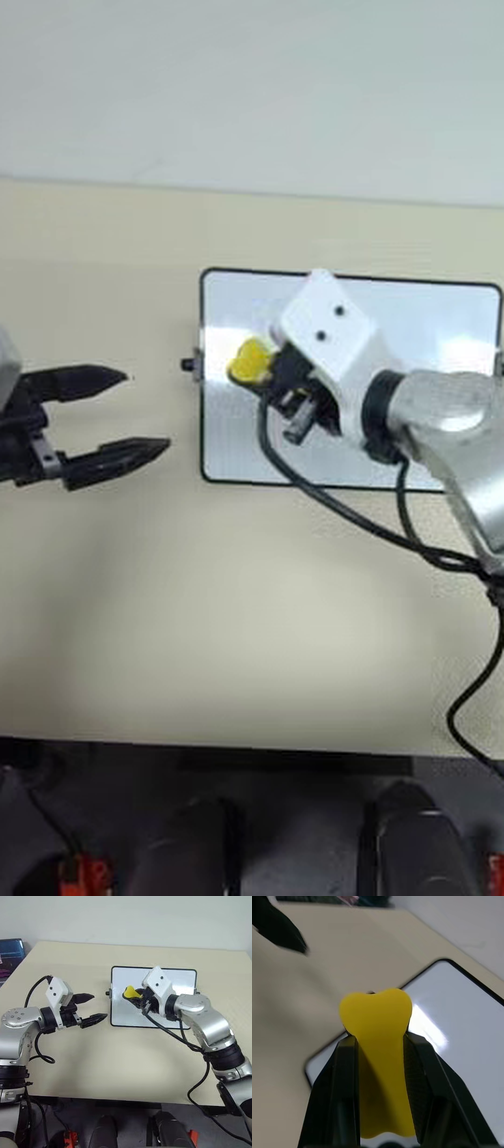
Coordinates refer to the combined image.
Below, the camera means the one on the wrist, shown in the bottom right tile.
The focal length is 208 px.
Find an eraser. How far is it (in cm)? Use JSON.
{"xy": [376, 1022], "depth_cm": 9.7}
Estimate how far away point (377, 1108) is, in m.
0.09
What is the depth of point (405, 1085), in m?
0.10
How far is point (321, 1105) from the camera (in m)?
0.06
